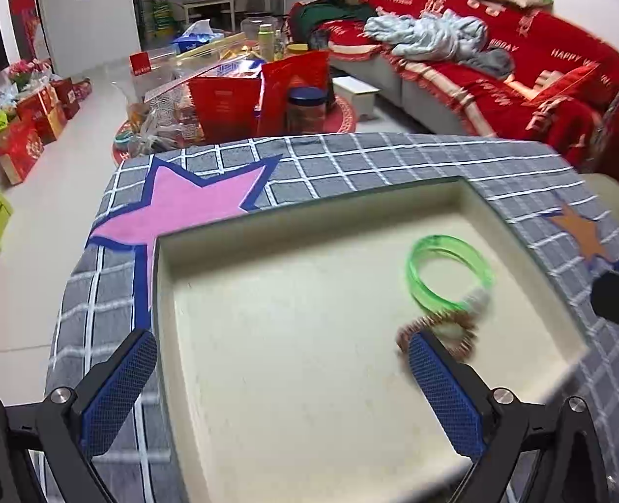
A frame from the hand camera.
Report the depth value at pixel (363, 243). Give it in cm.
25.0
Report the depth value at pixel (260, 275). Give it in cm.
22.5
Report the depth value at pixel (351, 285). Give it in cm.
22.2
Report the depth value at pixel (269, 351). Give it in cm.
18.6
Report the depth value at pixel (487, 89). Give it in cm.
93.9
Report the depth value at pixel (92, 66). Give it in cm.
281.8
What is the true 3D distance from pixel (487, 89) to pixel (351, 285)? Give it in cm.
120.4
